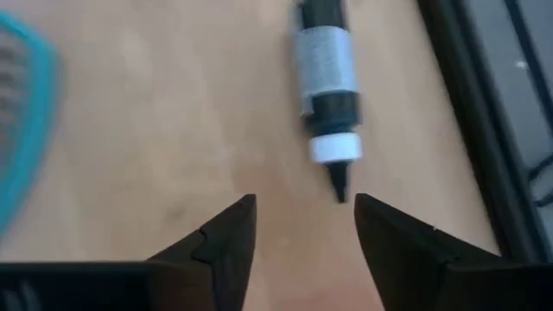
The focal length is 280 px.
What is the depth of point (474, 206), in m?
0.185
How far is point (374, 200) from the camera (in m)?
0.097
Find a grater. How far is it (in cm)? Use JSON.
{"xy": [28, 55], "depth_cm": 15.7}
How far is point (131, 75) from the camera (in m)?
0.174
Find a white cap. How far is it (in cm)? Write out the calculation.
Location: (334, 147)
Edge pixels: (310, 150), (360, 145)
Size in the image = sqrt((360 - 310)^2 + (150 - 145)^2) = 50 px
Physical size ≈ 2.8 cm
Depth = focal length * physical size / size in the image = 280 * 2.8 / 50 = 15.7 cm
